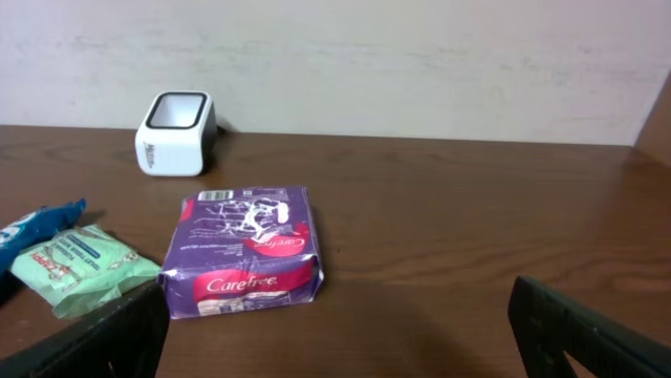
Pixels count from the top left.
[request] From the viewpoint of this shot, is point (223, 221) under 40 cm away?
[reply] yes
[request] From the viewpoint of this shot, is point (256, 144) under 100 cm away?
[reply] yes
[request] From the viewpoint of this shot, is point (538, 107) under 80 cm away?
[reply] yes
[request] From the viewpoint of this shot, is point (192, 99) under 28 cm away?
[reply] no
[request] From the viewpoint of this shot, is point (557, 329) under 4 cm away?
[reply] no
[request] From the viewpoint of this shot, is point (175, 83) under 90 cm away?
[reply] yes
